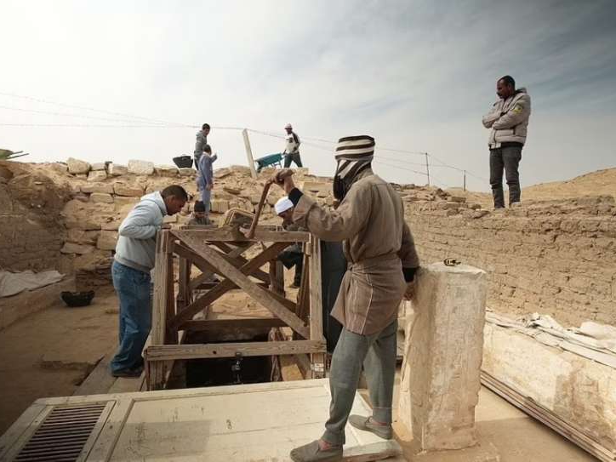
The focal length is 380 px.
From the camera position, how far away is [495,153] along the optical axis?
579 cm

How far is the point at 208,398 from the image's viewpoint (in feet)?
8.38

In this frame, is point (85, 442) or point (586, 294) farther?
point (586, 294)

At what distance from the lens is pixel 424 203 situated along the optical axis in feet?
23.8

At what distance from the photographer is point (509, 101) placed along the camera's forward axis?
216 inches

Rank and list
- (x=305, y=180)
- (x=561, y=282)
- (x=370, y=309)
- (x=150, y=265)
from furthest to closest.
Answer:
(x=305, y=180)
(x=561, y=282)
(x=150, y=265)
(x=370, y=309)

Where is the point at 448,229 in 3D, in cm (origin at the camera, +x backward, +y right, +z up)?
(-639, 236, 3)

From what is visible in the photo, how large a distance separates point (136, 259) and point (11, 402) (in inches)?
67.8

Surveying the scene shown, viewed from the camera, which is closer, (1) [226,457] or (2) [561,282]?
(1) [226,457]

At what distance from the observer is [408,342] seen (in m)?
2.59

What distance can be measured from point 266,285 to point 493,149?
157 inches

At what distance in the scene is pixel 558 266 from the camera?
4.54m

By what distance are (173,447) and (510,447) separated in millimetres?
2301

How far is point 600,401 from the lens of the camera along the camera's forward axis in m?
2.69

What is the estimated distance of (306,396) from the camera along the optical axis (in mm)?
2621

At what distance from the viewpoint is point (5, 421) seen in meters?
3.17

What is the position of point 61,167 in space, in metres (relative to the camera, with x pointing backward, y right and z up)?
(-11.13, -7.27, 1.88)

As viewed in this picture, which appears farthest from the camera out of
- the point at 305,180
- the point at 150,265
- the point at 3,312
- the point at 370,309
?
the point at 305,180

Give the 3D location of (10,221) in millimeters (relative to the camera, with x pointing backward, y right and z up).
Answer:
(-7245, -5721, 181)

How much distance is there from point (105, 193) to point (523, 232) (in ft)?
32.8

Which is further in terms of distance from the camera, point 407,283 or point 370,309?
point 407,283

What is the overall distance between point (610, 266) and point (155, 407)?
178 inches

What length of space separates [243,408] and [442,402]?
1.25m
